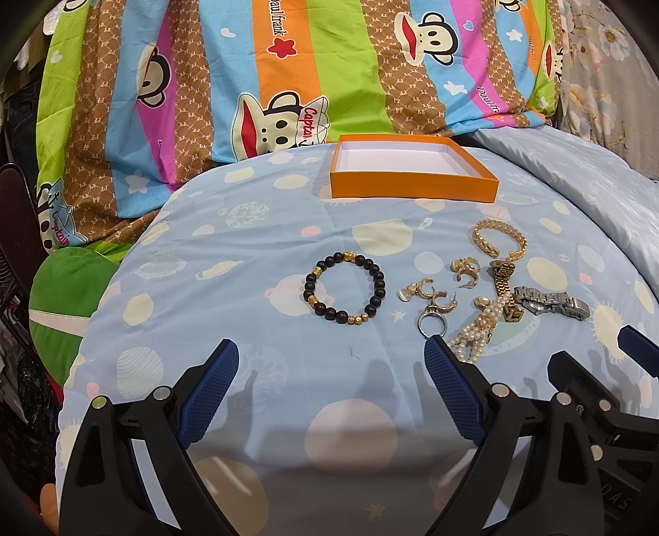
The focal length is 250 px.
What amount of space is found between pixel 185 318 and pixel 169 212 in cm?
23.1

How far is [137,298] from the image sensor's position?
0.191 m

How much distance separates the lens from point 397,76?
469mm

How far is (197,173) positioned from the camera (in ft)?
1.556

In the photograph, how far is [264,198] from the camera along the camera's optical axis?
0.305m

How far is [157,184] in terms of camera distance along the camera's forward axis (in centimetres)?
47.7

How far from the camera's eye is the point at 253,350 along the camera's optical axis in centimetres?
15.2

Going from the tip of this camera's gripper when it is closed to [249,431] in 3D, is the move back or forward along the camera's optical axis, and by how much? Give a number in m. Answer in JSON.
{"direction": "back", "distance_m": 0.018}

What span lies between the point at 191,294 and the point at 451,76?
74.4 centimetres

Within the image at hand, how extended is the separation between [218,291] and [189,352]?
0.190ft

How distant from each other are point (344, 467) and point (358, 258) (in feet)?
0.492

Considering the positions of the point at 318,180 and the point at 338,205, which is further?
the point at 318,180

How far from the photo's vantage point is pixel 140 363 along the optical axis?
0.142m

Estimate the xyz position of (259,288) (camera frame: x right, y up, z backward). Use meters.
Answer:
(-0.054, -0.016, -0.191)

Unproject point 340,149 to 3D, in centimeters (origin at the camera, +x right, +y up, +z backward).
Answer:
(1.8, 19.6, -39.0)

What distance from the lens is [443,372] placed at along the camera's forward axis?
90 millimetres

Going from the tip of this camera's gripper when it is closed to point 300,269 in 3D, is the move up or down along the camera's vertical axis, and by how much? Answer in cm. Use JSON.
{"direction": "up", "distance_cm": 3.3}

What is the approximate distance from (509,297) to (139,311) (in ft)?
0.981

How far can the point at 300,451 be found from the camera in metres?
0.104

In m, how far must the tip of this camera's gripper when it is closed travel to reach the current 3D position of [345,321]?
0.033

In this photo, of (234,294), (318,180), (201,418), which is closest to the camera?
(201,418)

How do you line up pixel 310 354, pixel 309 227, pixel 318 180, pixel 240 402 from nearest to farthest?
pixel 240 402, pixel 310 354, pixel 309 227, pixel 318 180

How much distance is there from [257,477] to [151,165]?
2.041 feet

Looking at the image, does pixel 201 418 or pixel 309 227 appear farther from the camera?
pixel 309 227

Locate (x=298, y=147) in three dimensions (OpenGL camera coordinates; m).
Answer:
(-0.061, 0.236, -0.457)

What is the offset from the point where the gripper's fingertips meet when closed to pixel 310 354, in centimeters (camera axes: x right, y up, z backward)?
(-1.1, -1.8, -1.8)

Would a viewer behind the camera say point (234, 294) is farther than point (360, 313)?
Yes
